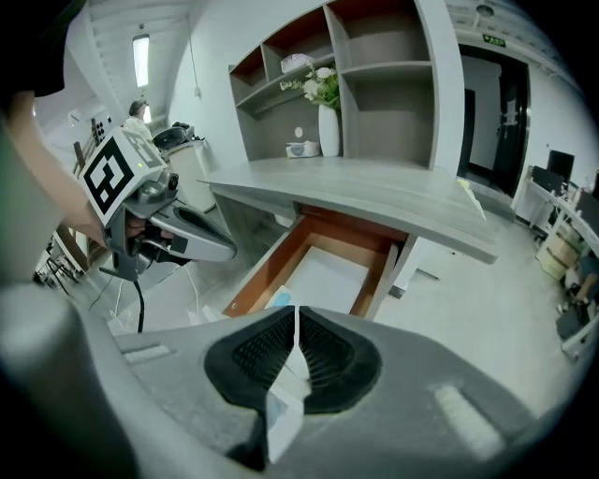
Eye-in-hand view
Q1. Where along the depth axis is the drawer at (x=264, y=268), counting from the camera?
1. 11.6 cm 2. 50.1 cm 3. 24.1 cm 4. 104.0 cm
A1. 3. 24.1 cm

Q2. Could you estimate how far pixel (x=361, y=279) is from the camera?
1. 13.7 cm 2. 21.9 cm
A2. 2. 21.9 cm

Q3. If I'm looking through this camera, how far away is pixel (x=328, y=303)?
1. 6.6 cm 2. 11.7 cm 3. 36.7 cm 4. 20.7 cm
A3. 4. 20.7 cm

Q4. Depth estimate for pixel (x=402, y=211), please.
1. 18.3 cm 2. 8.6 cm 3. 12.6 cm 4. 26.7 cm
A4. 3. 12.6 cm

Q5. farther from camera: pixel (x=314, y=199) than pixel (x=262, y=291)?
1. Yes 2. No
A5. 2. No

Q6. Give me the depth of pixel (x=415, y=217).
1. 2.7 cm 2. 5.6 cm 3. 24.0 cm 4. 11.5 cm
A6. 4. 11.5 cm

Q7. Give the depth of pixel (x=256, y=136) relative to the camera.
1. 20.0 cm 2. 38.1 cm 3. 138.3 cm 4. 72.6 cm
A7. 4. 72.6 cm

